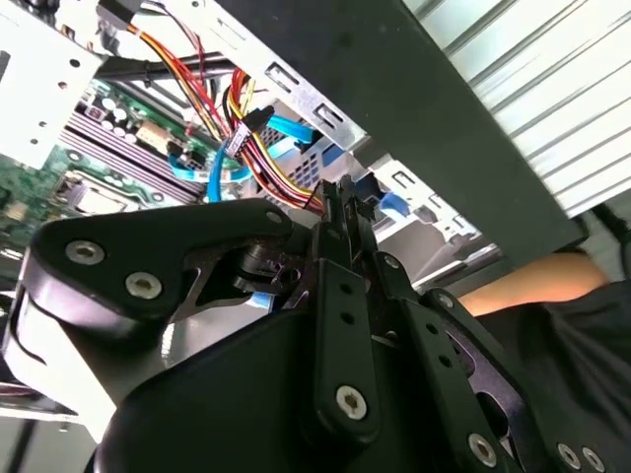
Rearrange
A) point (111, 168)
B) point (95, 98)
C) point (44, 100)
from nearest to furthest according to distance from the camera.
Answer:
1. point (44, 100)
2. point (95, 98)
3. point (111, 168)

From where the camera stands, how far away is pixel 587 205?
0.461 meters

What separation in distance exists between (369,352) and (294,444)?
0.92 inches

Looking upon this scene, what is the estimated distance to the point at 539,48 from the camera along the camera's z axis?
31.1 cm

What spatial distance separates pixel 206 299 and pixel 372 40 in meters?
0.091

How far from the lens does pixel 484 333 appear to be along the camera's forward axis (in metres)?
0.110

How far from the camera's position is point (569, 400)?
561mm

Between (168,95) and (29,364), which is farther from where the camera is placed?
(168,95)

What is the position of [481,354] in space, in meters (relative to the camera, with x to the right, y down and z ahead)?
(0.044, 0.032, 0.103)

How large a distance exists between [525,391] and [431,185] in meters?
0.097

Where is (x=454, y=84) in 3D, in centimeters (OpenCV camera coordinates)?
(4.8, -5.1, 13.2)

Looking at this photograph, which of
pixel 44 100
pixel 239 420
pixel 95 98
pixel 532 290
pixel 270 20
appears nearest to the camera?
pixel 239 420

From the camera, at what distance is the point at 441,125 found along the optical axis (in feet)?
0.475

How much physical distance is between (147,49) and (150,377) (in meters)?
0.276

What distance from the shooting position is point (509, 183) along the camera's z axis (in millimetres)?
171

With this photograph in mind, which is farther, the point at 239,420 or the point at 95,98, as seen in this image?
the point at 95,98

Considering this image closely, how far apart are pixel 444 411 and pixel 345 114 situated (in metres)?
0.106

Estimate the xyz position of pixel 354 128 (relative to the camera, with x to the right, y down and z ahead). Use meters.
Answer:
(0.015, -0.040, 0.148)

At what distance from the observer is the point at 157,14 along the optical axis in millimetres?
246

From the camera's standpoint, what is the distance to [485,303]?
21.31 inches

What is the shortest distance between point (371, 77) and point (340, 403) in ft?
0.340

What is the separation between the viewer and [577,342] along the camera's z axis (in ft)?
1.878

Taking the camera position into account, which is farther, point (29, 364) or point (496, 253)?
point (496, 253)
